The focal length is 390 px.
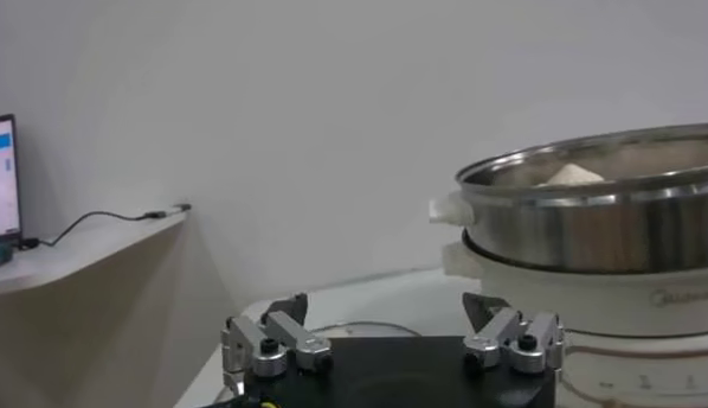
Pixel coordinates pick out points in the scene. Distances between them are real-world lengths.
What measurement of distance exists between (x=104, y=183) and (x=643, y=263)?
87.7 cm

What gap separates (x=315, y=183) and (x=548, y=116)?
446mm

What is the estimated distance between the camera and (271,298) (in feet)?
2.664

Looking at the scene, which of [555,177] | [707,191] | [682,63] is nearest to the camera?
[707,191]

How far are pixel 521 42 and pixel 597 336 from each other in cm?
54.0

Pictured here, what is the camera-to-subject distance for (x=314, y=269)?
2.599 feet

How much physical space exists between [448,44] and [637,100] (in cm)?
35.1

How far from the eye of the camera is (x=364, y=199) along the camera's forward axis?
2.470ft

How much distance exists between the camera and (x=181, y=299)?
2.711 ft

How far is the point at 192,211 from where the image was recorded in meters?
0.784

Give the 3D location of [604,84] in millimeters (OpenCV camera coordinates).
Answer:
(442, -210, 670)

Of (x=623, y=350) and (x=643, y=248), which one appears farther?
(x=623, y=350)

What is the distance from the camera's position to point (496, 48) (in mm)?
674

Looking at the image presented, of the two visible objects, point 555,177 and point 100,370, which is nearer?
point 555,177

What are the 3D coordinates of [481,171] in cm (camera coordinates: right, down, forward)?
(15.9, -4.0, 48.0)

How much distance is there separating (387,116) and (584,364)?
0.513 metres

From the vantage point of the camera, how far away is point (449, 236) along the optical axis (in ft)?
2.481

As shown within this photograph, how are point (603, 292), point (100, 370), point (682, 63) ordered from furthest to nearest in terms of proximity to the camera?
1. point (100, 370)
2. point (682, 63)
3. point (603, 292)

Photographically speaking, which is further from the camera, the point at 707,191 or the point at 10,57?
the point at 10,57

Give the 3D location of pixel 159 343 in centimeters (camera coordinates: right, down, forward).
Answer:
(-42.6, 30.4, 85.4)

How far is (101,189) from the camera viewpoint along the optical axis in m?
0.788

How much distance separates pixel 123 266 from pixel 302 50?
0.572m

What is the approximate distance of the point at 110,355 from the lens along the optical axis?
34.20 inches
